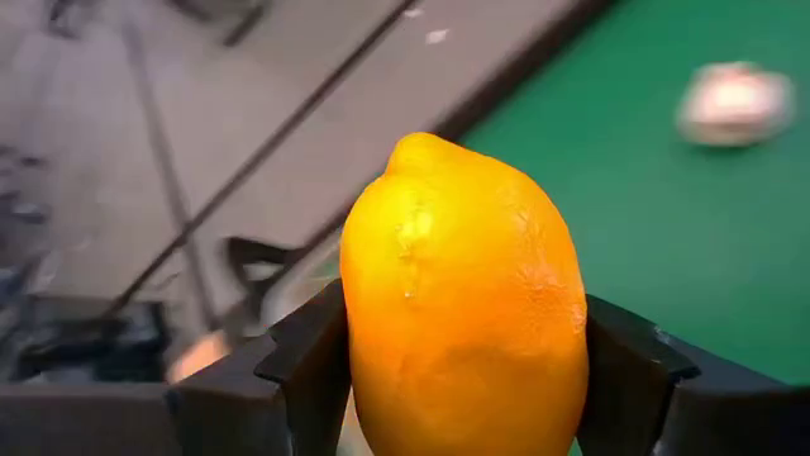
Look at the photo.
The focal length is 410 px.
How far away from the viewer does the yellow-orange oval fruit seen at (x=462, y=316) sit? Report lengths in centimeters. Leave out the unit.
7.2
